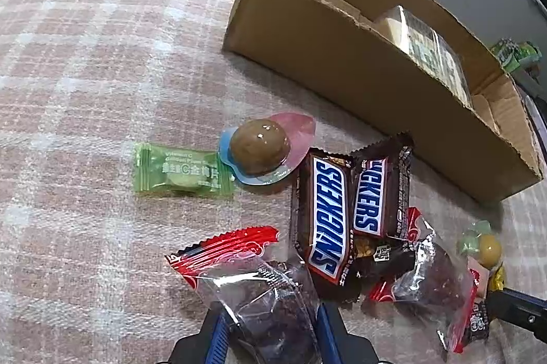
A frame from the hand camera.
Determine the physical width of the brown ball candy at (260, 144). A rough figure will do.
The span of the brown ball candy at (260, 144) from edge to edge is 28 mm.
How far off is the brown ball candy at (260, 144) from whoever took this picture? A rough figure will do.
From the lens, the brown ball candy at (260, 144) is about 144 mm away.
